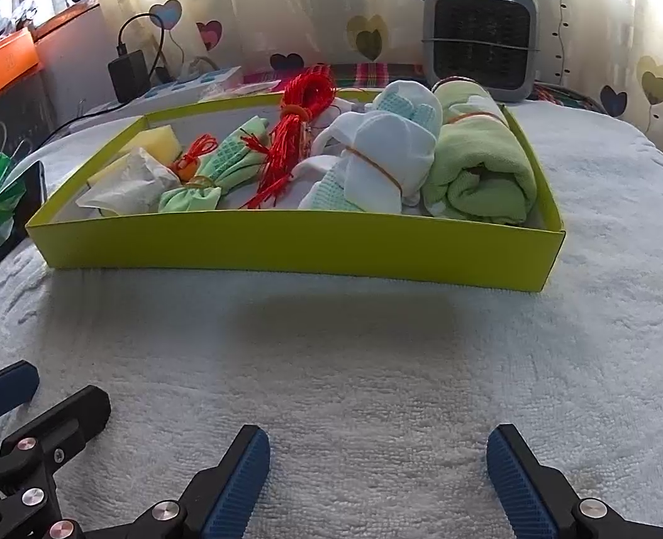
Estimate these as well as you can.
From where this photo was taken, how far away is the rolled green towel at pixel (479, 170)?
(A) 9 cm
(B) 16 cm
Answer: (B) 16 cm
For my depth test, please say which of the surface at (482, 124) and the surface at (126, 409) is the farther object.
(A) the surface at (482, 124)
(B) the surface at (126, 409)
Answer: (A) the surface at (482, 124)
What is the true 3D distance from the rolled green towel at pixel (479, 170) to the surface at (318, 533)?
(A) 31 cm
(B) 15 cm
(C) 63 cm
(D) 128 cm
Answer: (B) 15 cm
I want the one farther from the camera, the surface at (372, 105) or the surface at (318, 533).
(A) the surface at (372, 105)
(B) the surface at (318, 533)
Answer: (A) the surface at (372, 105)
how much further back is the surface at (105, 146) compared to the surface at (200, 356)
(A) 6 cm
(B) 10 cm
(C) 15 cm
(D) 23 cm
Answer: (B) 10 cm
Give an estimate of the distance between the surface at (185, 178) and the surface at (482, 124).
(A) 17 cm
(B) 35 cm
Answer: (A) 17 cm
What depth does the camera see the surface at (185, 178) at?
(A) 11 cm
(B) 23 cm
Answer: (B) 23 cm
